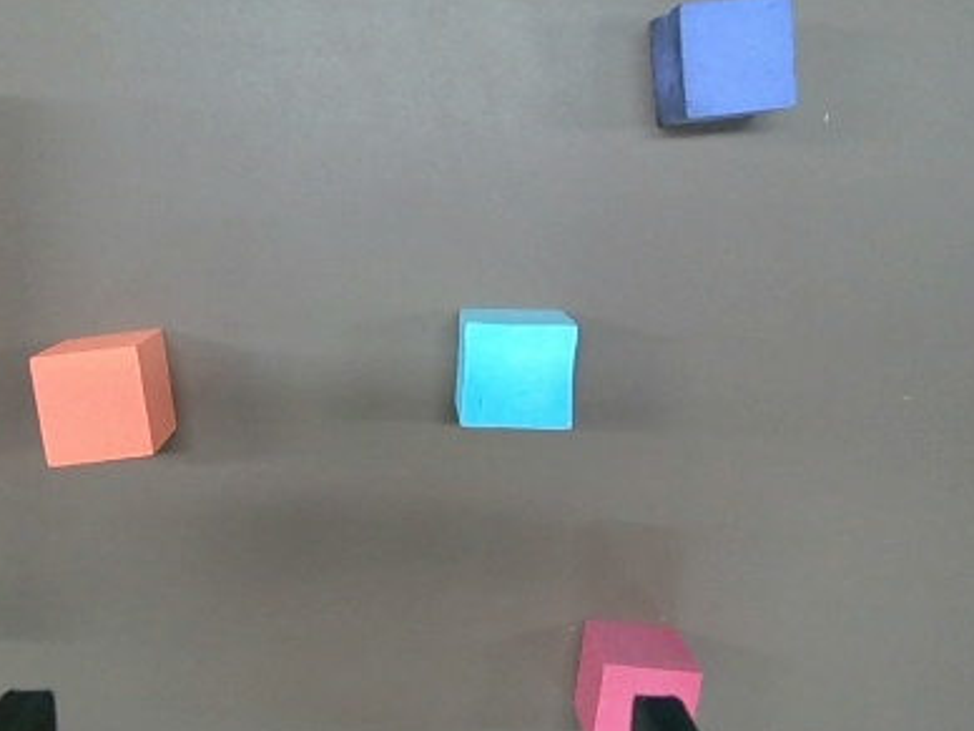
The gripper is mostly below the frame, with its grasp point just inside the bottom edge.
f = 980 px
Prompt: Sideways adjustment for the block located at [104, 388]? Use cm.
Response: Approximately 15.6 centimeters to the left.

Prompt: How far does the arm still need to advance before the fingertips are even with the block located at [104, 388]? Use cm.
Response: Something like 36.4 centimeters.

